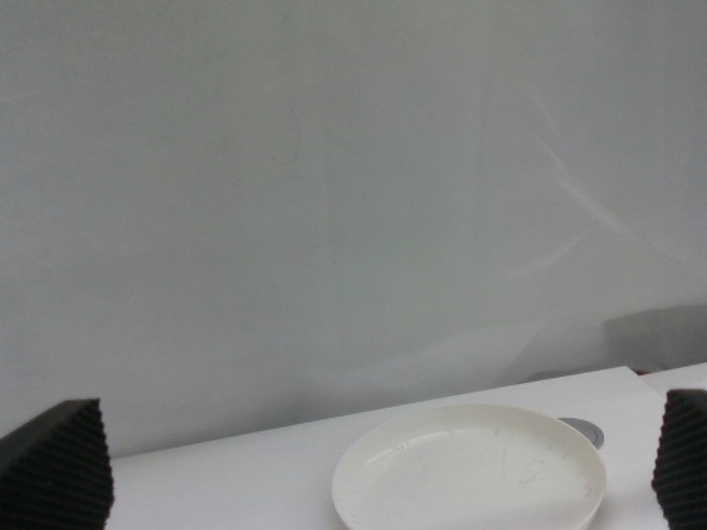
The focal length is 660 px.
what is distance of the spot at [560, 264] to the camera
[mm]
656 millimeters

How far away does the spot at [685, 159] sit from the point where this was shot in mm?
658 millimeters

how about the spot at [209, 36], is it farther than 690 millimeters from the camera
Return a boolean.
False

